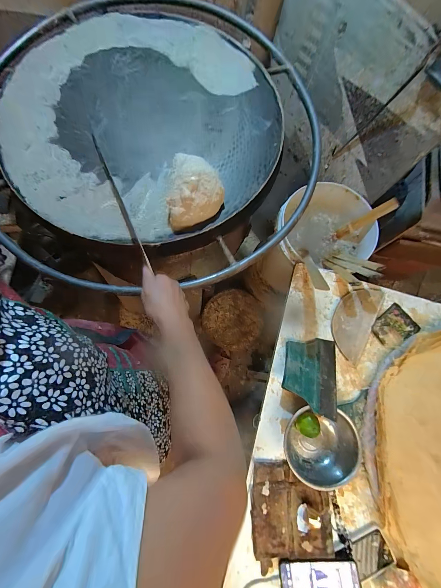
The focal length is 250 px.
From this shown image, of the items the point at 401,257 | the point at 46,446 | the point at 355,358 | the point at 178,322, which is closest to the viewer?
the point at 46,446

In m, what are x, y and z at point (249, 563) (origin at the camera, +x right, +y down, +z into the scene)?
(0.062, 0.591, 0.515)

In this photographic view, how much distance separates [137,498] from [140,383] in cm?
27.5

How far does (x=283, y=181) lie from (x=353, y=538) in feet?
3.777

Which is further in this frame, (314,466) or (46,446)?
(314,466)

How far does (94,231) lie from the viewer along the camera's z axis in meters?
0.492

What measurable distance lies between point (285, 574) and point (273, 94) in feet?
3.563

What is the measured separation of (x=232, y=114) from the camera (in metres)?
0.604

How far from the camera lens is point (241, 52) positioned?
675 mm

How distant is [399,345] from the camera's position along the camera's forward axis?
66.1 cm

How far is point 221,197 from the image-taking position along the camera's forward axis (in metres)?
0.517

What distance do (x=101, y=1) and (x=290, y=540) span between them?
1.434 meters

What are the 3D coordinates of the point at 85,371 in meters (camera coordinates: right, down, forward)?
(-0.131, 0.075, 0.230)

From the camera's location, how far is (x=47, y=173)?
0.526 meters

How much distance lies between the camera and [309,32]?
0.771 m

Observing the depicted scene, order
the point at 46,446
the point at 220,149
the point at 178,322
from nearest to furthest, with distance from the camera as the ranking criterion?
the point at 46,446, the point at 178,322, the point at 220,149

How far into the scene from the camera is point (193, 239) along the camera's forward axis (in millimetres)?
518

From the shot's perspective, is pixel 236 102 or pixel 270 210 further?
pixel 270 210

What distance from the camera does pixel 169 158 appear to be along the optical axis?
54.6 cm

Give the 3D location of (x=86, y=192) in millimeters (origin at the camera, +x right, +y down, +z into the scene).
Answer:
(-281, -210, 518)

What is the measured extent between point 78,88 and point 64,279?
466mm

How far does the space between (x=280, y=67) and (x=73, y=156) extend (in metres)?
0.571

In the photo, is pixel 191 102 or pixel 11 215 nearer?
pixel 191 102
